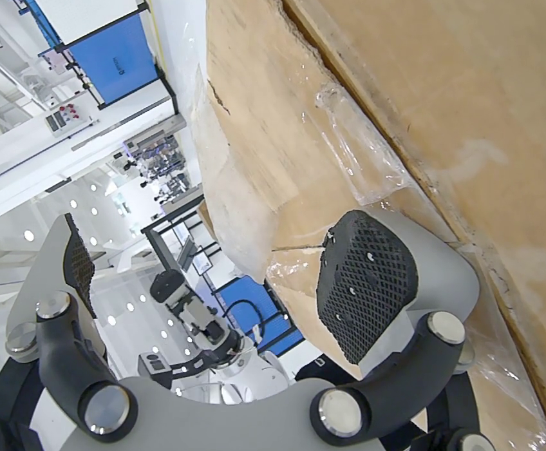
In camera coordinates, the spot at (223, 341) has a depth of 47 centimetres.
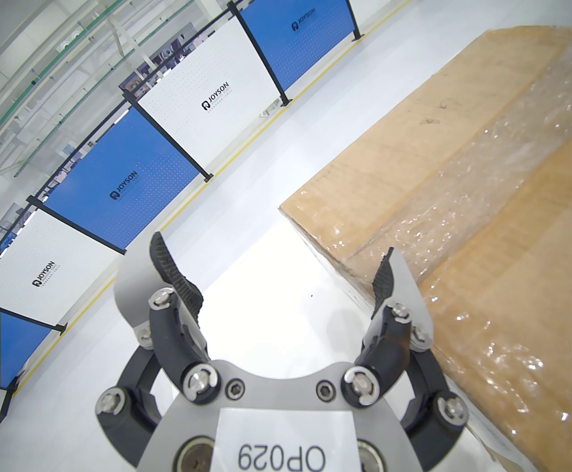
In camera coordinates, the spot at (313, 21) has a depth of 247 centimetres.
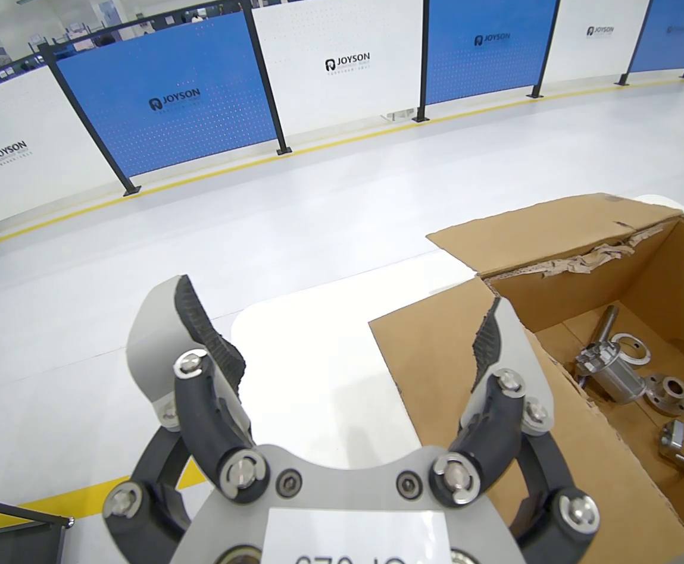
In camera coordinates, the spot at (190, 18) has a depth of 193 centimetres.
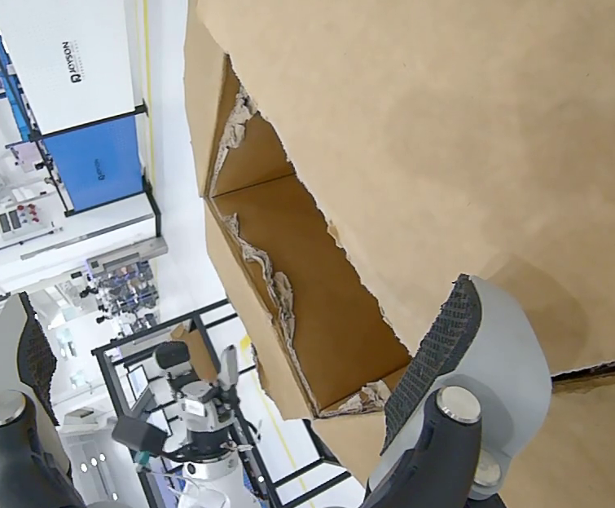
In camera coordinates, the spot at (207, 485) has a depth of 46 centimetres.
